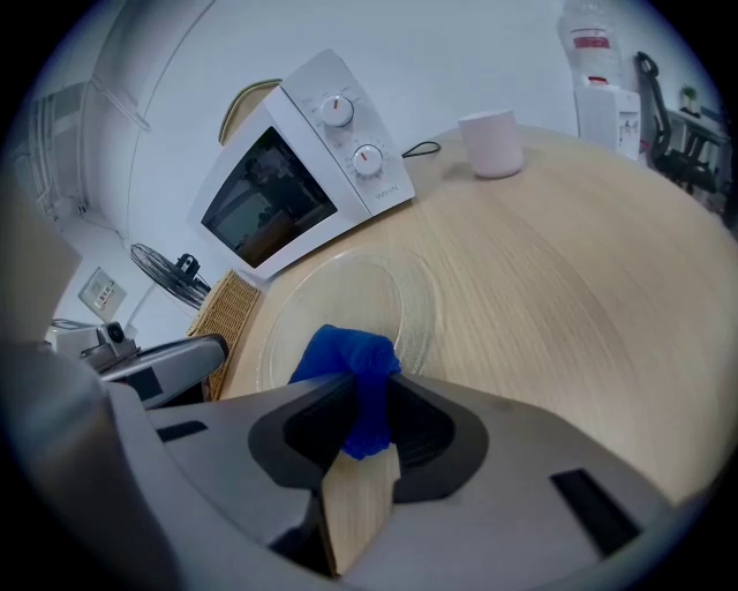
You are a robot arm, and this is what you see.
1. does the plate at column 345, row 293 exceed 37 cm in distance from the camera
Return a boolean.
false
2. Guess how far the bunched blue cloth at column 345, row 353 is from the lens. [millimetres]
111 mm.
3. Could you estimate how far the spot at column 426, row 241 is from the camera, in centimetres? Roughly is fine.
I'd say 20 cm.
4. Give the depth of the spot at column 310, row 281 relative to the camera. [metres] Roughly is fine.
Its depth is about 0.29 m.
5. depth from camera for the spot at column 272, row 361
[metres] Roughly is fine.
0.21 m.
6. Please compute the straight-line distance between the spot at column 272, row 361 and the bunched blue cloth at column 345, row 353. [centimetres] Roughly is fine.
Roughly 17 cm.
